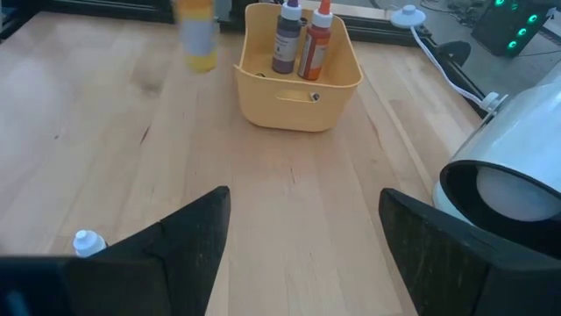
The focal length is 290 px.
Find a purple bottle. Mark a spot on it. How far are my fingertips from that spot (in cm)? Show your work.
Where the fingertips would meet: pixel (307, 205), depth ~ 10.9 cm
Purple bottle: pixel (289, 25), depth ~ 36.6 cm
Forward = object depth - fingertip depth = 36.6 - 10.9 = 25.7 cm
Right of the fingertips ~ 0.3 cm
Down from the fingertips ~ -18.7 cm
Distance = sqrt(forward**2 + right**2 + down**2) = sqrt(25.7**2 + 0.3**2 + (-18.7)**2) = 31.8 cm
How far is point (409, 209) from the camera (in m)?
0.086
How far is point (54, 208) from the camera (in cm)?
24.1
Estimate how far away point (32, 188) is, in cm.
25.1
